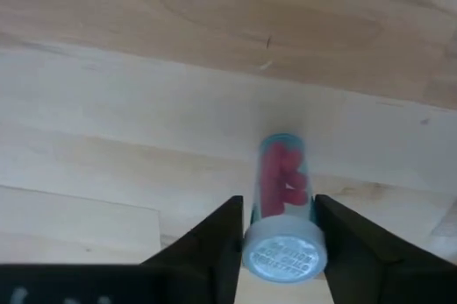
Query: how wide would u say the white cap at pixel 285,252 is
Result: 1.0 in
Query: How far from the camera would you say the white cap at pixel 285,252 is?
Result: 3.3 in
